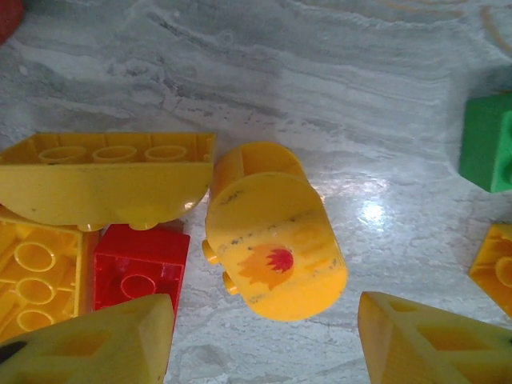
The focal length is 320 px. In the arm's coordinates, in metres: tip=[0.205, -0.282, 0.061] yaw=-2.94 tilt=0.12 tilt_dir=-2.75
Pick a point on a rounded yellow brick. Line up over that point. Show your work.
Rounded yellow brick: at (272, 241)
Spot straight below the gripper: (258, 276)
Offset right in the image ≈ 0.005 m
Offset up in the image ≈ 0.014 m
Image right, in the arm's axes = (cos(yaw), sin(yaw)) = (cos(-2.94), sin(-2.94)) = (-0.980, -0.200)
Image up, in the arm's axes = (-sin(yaw), cos(yaw)) = (0.200, -0.980)
Move = offset right × image right + offset up × image up = 0.005 × (-0.980, -0.200) + 0.014 × (0.200, -0.980) = (-0.002, -0.015) m
Goal = tip + move = (0.205, -0.282) + (-0.002, -0.015) = (0.203, -0.297) m
Length of the move = √((-0.002)² + (-0.015)²) = 0.015 m
Lined up before moving (within 0.02 m)? 0.015 < 0.02, so yes
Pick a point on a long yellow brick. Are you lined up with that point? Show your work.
Long yellow brick: at (105, 171)
Spot straight below the gripper: (258, 276)
Offset right in the image ≈ -0.042 m
Offset up in the image ≈ 0.040 m
Image right, in the arm's axes = (cos(yaw), sin(yaw)) = (cos(-2.94), sin(-2.94)) = (-0.980, -0.200)
Image up, in the arm's axes = (-sin(yaw), cos(yaw)) = (0.200, -0.980)
Move = offset right × image right + offset up × image up = -0.042 × (-0.980, -0.200) + 0.040 × (0.200, -0.980) = (0.049, -0.031) m
Goal = tip + move = (0.205, -0.282) + (0.049, -0.031) = (0.254, -0.313) m
Length of the move = √(0.049² + (-0.031)²) = 0.058 m
Lined up (within 0.02 m)? 0.058 ≥ 0.02, so no
